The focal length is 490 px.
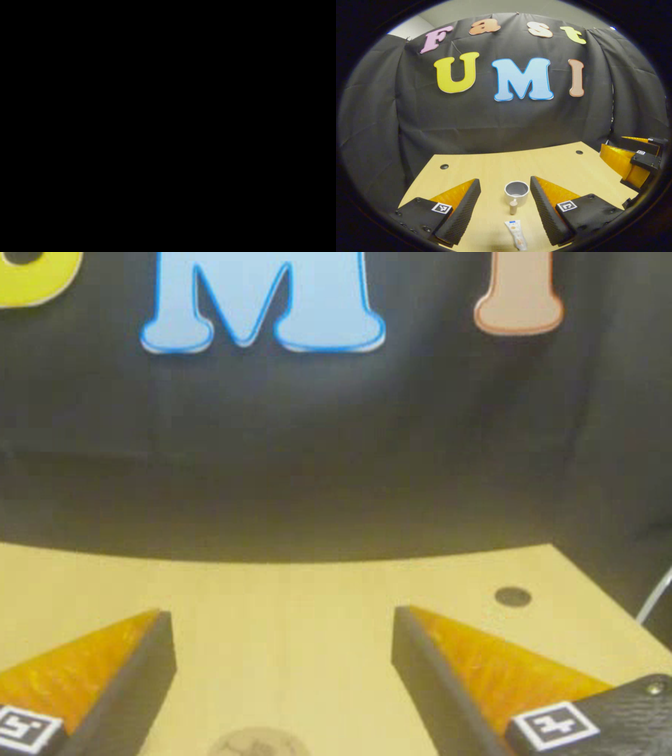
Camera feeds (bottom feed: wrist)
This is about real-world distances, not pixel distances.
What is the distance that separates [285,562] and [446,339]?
0.44 metres

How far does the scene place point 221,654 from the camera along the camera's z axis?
50.4 cm

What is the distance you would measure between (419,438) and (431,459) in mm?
40

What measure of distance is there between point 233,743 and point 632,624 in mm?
480

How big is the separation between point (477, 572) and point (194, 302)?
1.976 feet

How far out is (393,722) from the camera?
0.41 m

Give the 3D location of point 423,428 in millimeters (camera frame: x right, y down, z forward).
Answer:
(131, -122, 689)

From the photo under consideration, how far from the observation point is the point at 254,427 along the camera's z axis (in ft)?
2.21

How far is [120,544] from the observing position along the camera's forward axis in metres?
0.76

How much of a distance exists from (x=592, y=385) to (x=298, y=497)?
20.09 inches

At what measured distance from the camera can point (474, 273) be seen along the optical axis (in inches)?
23.34

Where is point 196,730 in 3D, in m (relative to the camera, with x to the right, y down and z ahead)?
(-0.121, 0.248, 0.392)

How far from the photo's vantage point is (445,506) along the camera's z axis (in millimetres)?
748

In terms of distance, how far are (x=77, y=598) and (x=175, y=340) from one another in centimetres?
43.4

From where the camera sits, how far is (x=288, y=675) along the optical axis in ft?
1.58

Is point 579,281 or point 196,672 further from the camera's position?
point 579,281

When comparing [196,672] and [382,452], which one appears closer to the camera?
[196,672]

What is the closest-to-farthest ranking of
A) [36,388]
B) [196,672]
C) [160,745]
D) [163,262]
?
[160,745] < [196,672] < [163,262] < [36,388]

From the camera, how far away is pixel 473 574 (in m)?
0.67

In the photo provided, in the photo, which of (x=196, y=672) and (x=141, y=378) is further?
(x=141, y=378)

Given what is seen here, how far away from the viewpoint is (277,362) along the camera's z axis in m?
0.64

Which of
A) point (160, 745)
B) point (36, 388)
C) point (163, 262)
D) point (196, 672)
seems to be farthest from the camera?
point (36, 388)

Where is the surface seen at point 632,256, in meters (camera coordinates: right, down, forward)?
(0.493, -0.404, 0.560)
